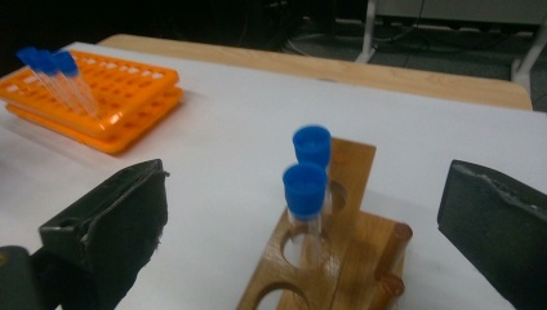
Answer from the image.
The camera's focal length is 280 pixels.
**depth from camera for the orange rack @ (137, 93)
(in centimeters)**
32.1 centimeters

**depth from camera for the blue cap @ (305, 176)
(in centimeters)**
10.5 centimeters

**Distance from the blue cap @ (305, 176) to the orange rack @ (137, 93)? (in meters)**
0.285 meters

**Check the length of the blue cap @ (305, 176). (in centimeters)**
2.2 centimeters

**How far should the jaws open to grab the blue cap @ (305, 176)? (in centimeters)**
1.4 centimeters

